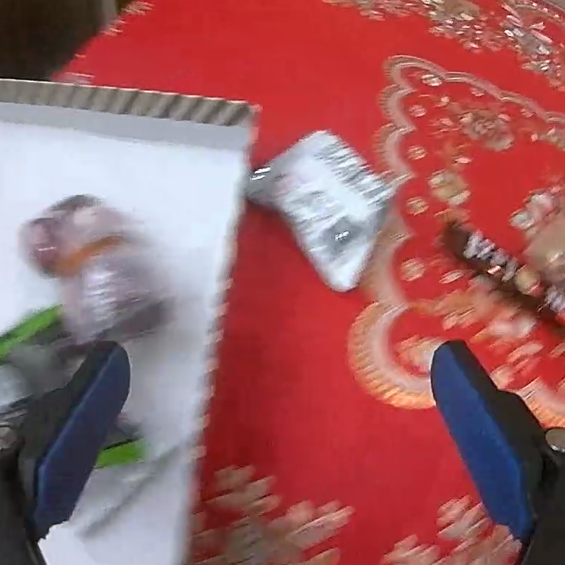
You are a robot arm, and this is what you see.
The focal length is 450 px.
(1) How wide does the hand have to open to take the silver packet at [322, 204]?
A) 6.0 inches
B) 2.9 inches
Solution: B)
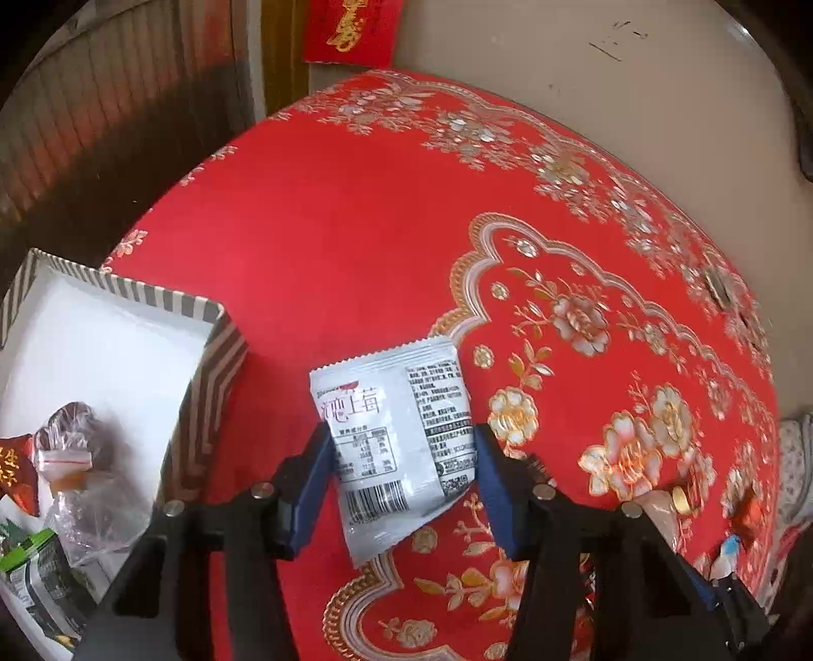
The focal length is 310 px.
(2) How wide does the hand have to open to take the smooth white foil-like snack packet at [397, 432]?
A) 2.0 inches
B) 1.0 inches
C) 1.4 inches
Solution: A)
